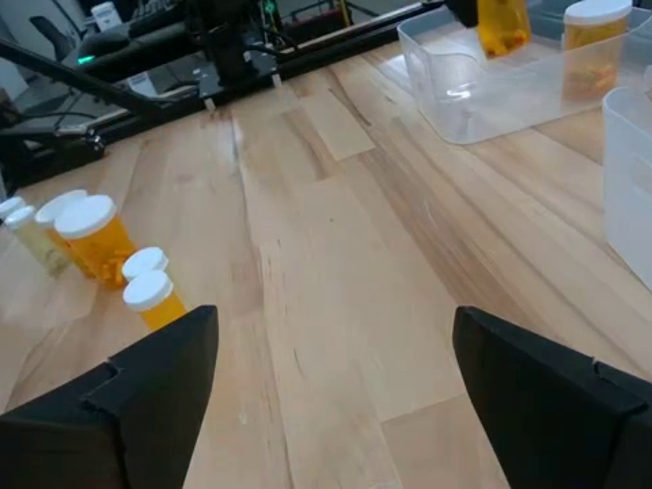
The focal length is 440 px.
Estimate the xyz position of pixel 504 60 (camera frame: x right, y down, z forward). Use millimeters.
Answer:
(198, -205, 502)

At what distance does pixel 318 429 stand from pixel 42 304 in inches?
11.15

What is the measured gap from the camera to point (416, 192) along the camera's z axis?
13.83 inches

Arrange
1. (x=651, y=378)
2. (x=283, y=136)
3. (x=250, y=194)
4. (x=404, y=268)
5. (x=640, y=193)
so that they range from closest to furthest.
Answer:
(x=651, y=378), (x=640, y=193), (x=404, y=268), (x=250, y=194), (x=283, y=136)

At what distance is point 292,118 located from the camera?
0.544m

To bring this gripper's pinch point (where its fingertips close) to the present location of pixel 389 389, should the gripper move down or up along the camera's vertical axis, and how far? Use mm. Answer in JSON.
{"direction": "down", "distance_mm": 53}

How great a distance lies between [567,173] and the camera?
322 millimetres

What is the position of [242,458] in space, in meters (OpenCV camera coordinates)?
(-0.041, 0.104, 0.212)

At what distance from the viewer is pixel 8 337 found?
33.8 cm

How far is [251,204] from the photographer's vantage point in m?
0.404

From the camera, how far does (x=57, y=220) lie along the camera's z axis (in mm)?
316

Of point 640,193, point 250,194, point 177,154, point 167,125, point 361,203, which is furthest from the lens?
point 167,125

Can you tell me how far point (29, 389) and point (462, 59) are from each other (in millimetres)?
405

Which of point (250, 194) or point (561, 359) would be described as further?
point (250, 194)

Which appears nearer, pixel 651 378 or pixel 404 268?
pixel 651 378

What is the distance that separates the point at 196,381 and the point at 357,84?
543mm

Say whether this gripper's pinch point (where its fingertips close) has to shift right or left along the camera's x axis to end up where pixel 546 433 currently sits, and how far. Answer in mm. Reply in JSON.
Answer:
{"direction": "right", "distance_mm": 33}

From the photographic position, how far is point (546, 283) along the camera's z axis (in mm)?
250

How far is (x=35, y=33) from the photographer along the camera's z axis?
373.9cm

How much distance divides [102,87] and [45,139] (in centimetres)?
10.9

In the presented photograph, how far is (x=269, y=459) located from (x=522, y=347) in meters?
0.163

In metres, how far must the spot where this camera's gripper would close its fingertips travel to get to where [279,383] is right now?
0.147

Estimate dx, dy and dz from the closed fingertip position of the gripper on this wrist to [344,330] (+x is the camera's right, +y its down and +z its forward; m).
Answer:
(0.006, 0.031, 0.150)

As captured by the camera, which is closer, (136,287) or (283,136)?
(136,287)

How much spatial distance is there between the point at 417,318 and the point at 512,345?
17.1cm

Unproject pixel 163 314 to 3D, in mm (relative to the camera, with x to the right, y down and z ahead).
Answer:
(-92, 40, 246)

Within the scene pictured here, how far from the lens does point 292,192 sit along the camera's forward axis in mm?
402
